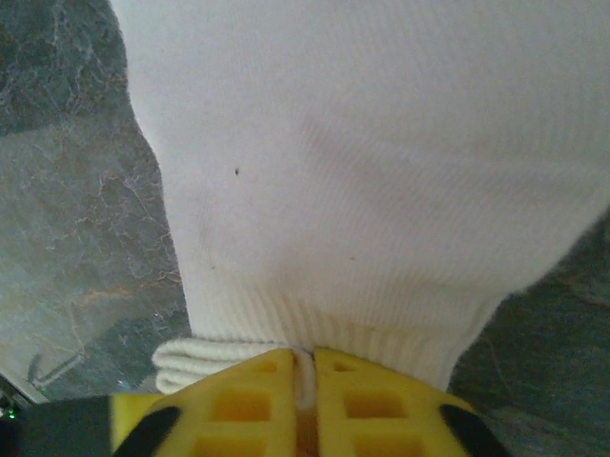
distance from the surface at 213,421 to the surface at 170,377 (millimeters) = 59
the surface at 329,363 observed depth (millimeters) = 80
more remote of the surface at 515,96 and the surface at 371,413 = surface at 371,413
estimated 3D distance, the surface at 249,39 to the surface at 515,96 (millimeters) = 47
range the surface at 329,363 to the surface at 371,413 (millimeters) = 13
